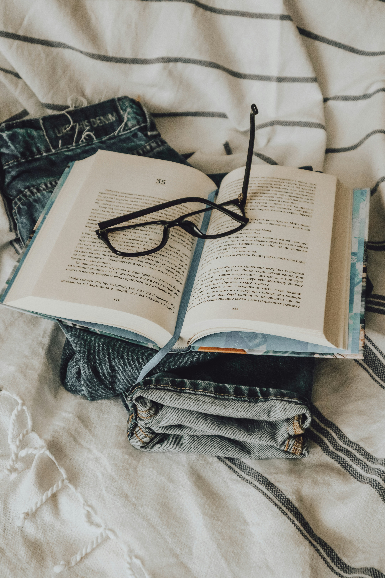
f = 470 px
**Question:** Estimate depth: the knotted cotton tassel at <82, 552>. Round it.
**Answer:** Around 38 cm.

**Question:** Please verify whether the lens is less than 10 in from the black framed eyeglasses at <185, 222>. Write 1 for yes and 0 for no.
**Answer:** 0

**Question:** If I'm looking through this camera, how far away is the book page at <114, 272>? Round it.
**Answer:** Around 43 cm.

